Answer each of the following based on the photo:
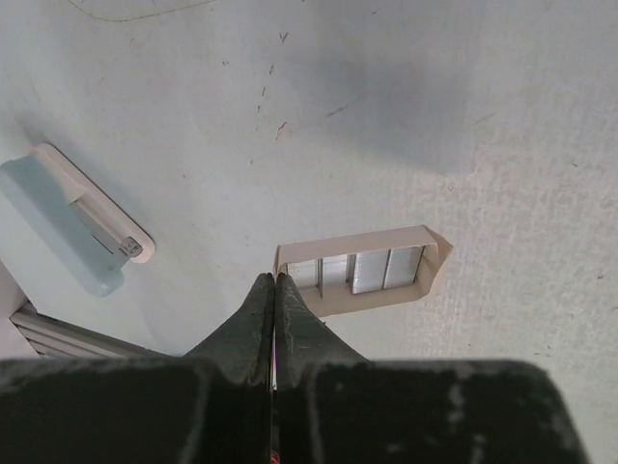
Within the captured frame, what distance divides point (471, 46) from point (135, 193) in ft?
0.697

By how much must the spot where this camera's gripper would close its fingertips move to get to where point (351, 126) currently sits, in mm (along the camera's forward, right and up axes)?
(38, 31, 65)

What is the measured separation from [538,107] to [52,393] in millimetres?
173

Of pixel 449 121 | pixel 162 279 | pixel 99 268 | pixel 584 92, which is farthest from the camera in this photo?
pixel 162 279

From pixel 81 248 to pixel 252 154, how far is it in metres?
0.132

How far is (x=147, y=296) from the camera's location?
0.347 m

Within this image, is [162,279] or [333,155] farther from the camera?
[162,279]

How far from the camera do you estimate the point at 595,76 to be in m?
0.146

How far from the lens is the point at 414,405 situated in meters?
0.032

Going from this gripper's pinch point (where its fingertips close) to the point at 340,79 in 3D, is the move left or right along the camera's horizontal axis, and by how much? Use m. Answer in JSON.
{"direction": "right", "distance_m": 0.025}

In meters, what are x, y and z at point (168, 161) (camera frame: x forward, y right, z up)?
(0.239, -0.083, 0.041)

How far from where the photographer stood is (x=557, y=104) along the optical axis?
0.508 ft

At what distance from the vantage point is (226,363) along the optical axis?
0.072 m

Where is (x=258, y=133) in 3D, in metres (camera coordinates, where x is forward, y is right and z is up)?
(0.206, -0.026, 0.049)

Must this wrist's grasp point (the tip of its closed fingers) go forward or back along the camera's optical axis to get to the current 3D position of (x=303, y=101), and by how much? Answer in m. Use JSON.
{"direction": "forward", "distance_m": 0.038}

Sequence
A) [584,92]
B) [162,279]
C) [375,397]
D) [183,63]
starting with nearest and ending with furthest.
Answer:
[375,397]
[584,92]
[183,63]
[162,279]

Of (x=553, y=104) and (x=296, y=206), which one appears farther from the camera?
(x=296, y=206)

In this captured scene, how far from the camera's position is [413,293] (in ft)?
0.538

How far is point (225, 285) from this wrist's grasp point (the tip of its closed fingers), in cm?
15.6

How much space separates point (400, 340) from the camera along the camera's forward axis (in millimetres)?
266

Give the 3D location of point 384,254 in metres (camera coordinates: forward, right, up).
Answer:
(0.153, 0.027, -0.008)

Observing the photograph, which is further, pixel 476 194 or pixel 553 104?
pixel 476 194

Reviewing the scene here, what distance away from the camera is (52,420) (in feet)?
0.097

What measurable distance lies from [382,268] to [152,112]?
0.152 metres

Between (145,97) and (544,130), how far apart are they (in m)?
0.186

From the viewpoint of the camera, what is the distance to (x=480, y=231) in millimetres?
197

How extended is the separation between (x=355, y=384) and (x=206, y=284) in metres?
0.284
